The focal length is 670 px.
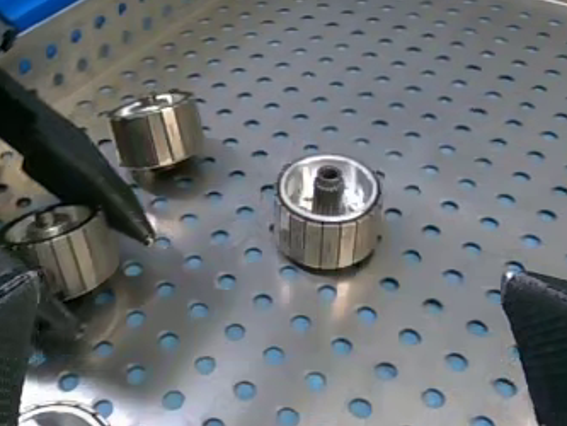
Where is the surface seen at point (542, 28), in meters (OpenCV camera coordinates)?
(0.122, -0.088, 0.339)

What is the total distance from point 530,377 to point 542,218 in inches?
6.48

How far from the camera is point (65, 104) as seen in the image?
29.8 centimetres

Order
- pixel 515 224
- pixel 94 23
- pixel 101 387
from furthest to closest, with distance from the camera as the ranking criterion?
1. pixel 94 23
2. pixel 515 224
3. pixel 101 387

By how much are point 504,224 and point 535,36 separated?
12.9 centimetres

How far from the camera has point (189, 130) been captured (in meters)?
0.25

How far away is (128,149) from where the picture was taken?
0.817 feet

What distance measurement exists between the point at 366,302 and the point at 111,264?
0.08 m

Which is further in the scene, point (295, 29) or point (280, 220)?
point (295, 29)

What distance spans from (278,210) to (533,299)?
13.4 centimetres

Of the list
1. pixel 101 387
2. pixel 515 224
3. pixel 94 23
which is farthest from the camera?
pixel 94 23

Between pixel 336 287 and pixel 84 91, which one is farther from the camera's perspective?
pixel 84 91

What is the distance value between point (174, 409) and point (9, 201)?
113 millimetres

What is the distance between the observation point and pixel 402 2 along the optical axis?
0.36 meters

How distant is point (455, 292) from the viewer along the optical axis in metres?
0.23

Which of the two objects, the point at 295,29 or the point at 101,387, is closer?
the point at 101,387

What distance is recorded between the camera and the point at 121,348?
209mm

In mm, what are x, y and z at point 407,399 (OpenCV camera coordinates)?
(35, 54, 200)

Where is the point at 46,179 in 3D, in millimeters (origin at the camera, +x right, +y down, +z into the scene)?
(-82, -12, 225)

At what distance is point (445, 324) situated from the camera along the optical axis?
0.22 m

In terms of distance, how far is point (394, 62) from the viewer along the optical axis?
31.9 centimetres

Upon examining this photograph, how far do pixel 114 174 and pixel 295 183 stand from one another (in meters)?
0.06

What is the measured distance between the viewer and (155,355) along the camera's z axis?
0.680 feet
